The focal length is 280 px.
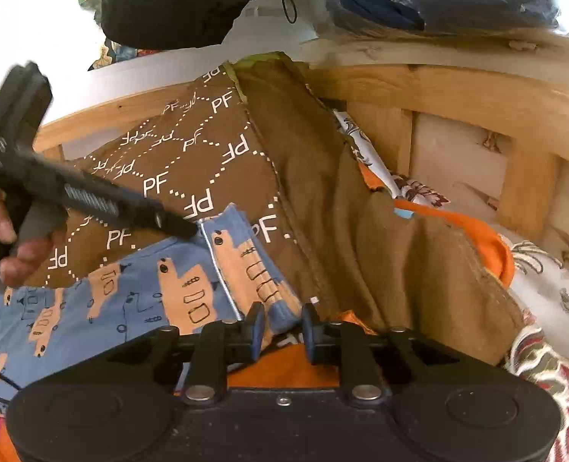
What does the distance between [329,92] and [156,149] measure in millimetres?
274

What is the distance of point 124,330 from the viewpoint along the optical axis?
0.188m

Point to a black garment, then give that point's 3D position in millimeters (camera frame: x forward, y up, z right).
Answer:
[174,14], at (261, 275, -137)

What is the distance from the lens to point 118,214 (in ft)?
0.500

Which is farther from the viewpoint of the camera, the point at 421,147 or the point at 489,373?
the point at 421,147

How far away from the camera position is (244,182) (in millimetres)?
263

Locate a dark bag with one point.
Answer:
(452, 3)

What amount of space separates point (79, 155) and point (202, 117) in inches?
13.59

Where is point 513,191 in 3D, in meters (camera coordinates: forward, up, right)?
(0.183, 0.036, 0.196)

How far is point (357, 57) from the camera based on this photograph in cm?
35.7

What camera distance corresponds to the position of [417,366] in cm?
6.0

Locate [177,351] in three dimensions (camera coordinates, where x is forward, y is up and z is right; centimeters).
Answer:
(7.6, -3.6, -3.2)

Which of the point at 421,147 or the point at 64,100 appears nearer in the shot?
the point at 421,147

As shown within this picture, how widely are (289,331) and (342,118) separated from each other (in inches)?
11.52

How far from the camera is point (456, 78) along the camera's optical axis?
0.674 ft

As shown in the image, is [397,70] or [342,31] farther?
[342,31]

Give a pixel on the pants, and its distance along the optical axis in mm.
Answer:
(140, 303), 206 mm

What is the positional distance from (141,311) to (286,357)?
0.132m

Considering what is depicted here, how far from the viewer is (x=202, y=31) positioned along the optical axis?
29.9cm

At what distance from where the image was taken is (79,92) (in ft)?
1.488
